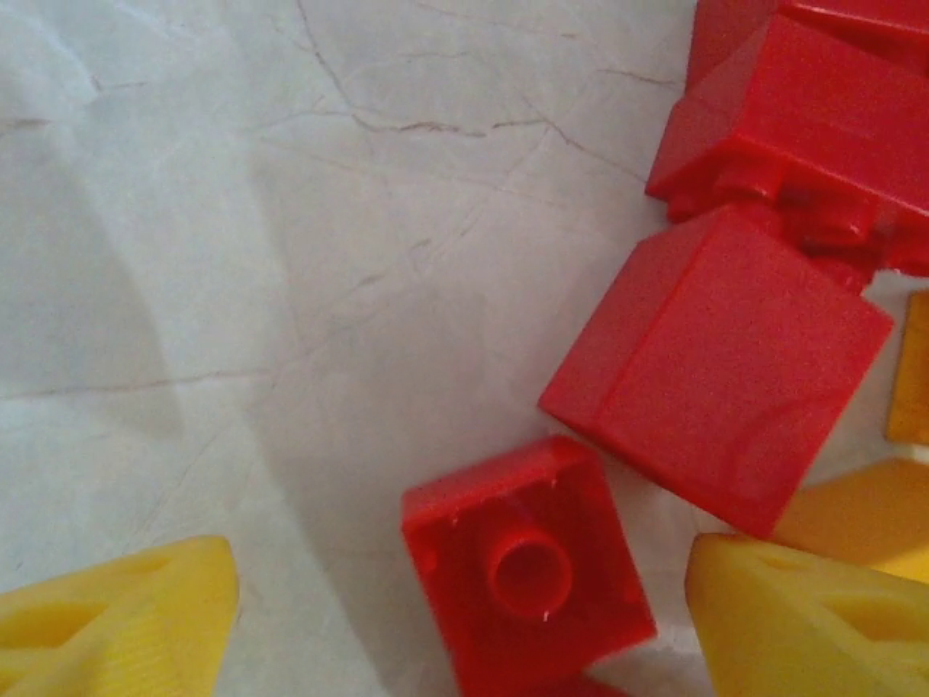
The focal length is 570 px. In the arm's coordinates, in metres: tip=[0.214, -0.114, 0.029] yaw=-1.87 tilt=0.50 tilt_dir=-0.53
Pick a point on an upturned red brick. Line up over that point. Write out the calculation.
Upturned red brick: at (526, 569)
Spot straight below the gripper: (460, 566)
Error right in the image ≈ 0.009 m
Error up in the image ≈ 0.001 m
Image right, in the arm's axes = (cos(yaw), sin(yaw)) = (cos(-1.87), sin(-1.87)) = (-0.295, -0.956)
Image up, in the arm's axes = (-sin(yaw), cos(yaw)) = (0.956, -0.295)
Move = error right × image right + error up × image up = 0.009 × (-0.295, -0.956) + 0.001 × (0.956, -0.295) = (-0.002, -0.009) m
Goal = tip + move = (0.214, -0.114) + (-0.002, -0.009) = (0.212, -0.123) m
Length of the move = √((-0.002)² + (-0.009)²) = 0.009 m
Lined up to begin with (within 0.02 m)? 0.009 < 0.02, so yes
